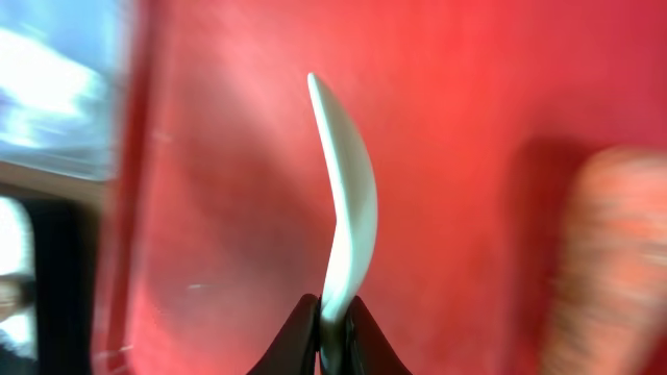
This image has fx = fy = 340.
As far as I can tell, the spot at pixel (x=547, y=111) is 0.138 m from the camera.
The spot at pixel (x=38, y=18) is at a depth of 0.249 m.
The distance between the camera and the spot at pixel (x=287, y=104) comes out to 0.184 m.
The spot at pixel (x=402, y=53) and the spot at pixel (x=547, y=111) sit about 0.067 m from each other.
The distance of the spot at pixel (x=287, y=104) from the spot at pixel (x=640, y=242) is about 0.156 m.
